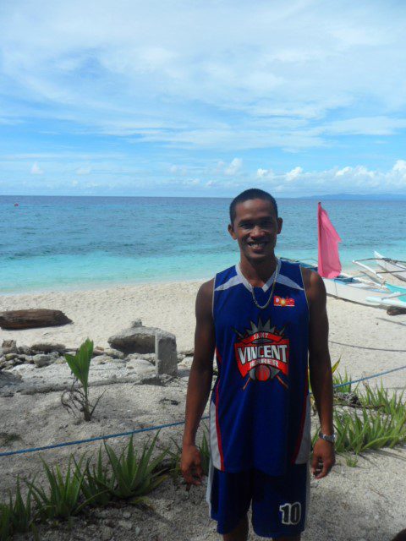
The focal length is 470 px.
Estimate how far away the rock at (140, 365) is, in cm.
618.9
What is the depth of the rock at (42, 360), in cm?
661.3
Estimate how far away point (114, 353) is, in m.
6.984
